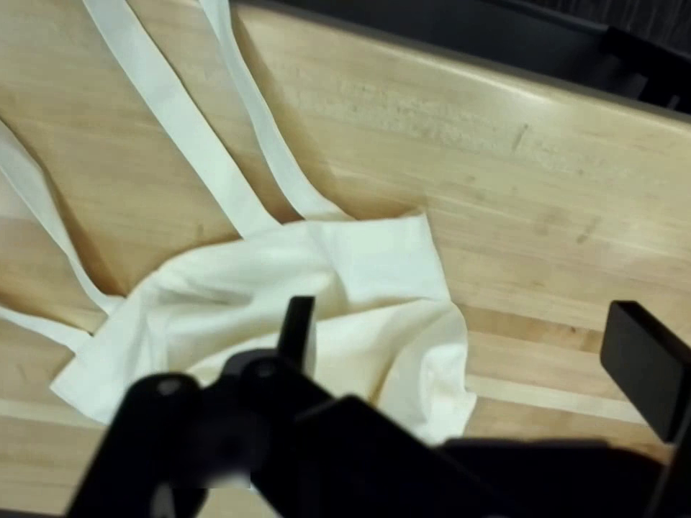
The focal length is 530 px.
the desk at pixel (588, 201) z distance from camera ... 15 inches.
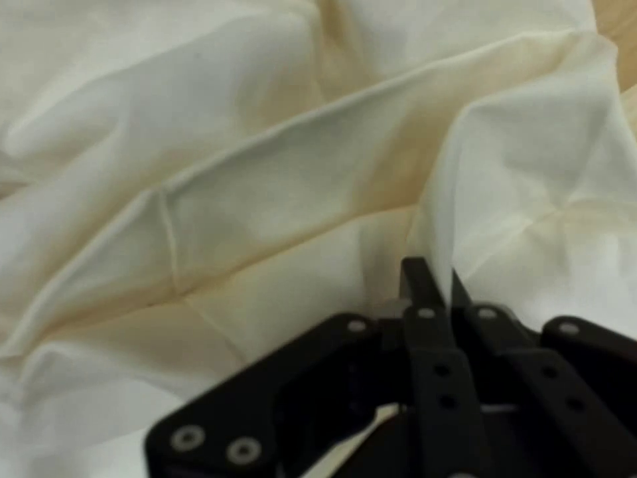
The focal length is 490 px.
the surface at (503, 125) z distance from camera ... 7 inches.
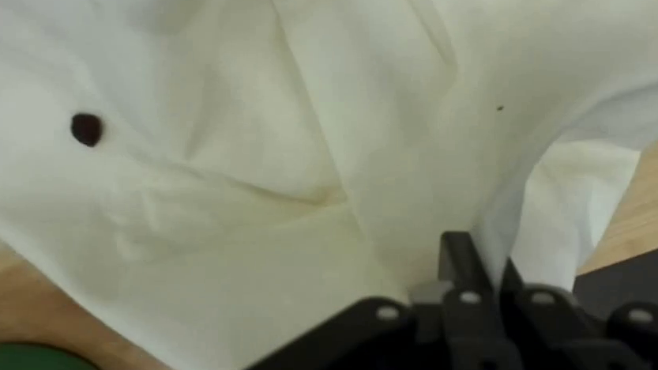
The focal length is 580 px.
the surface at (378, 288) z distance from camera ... 8 inches.
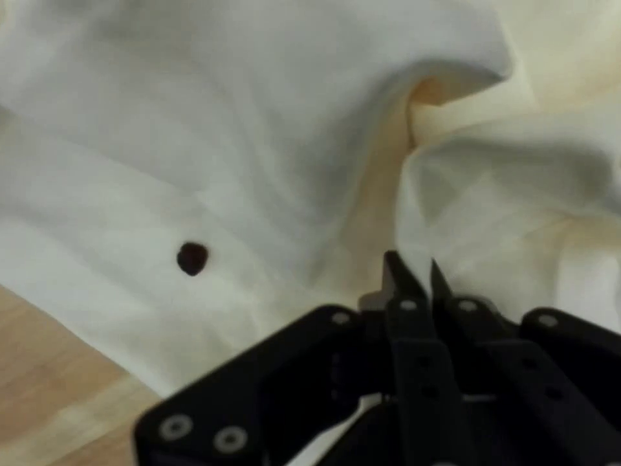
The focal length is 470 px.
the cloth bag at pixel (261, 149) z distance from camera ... 7 inches.
